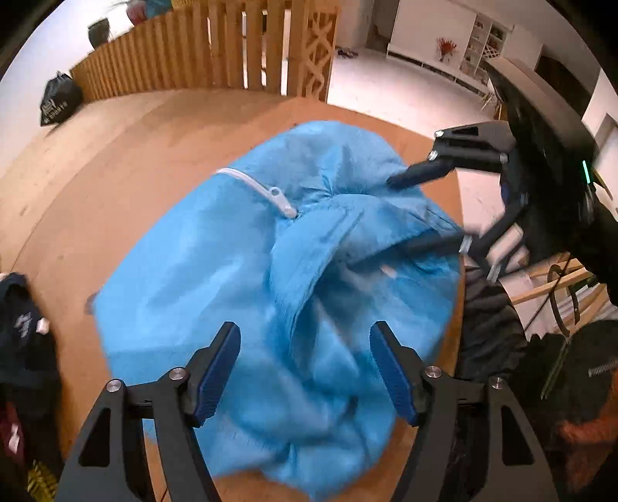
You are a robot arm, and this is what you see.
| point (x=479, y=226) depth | 46 in |
